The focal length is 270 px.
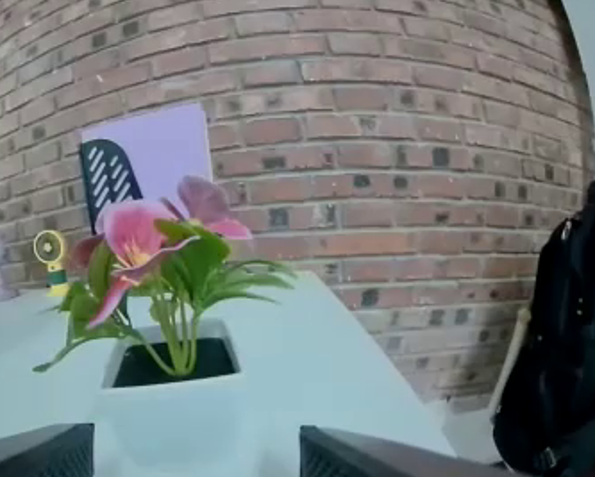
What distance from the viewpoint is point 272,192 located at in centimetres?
56.6

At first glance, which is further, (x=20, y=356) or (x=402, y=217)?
(x=402, y=217)

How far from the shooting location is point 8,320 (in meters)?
0.290

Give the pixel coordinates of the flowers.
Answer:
[159,252]

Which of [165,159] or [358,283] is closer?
[165,159]

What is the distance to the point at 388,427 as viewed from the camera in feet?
0.558

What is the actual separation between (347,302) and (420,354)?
0.260 meters

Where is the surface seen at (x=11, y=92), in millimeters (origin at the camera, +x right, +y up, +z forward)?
(-664, 442, 415)

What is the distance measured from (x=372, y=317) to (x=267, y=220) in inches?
12.88

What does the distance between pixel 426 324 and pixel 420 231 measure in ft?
0.733

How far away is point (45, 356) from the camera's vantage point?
0.685ft

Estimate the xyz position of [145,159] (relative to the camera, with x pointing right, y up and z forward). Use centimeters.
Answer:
(-25.9, 15.4, 43.4)

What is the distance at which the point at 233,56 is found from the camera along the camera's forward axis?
52.0cm

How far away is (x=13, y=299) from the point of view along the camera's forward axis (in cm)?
40.0

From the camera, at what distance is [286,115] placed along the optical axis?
1.814ft

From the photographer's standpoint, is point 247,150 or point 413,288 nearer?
point 247,150

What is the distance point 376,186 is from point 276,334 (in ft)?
1.351

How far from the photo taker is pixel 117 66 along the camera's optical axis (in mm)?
474

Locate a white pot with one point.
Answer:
[175, 427]
